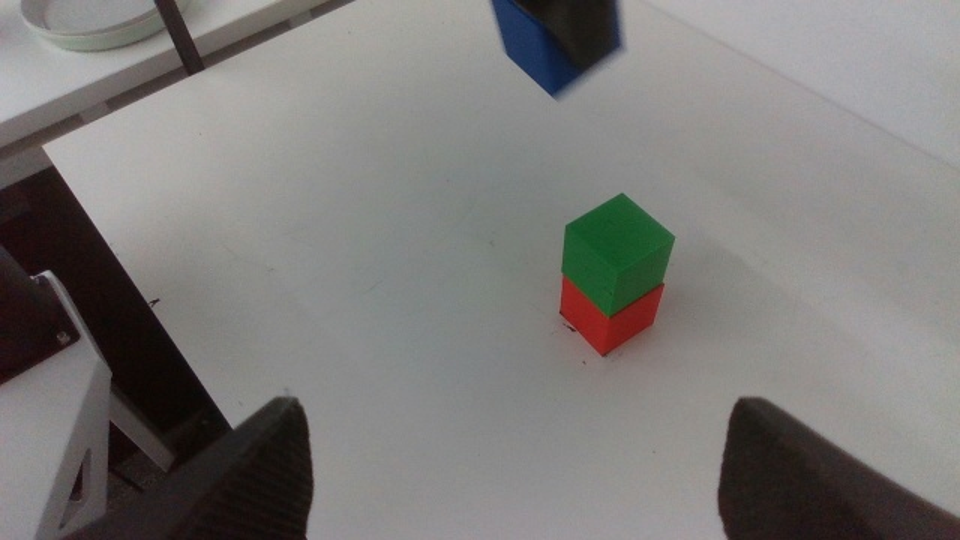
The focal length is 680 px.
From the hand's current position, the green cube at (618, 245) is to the right.
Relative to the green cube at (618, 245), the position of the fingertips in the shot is lower.
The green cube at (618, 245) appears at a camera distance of 16.6 inches.
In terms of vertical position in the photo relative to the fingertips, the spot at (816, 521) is further down.
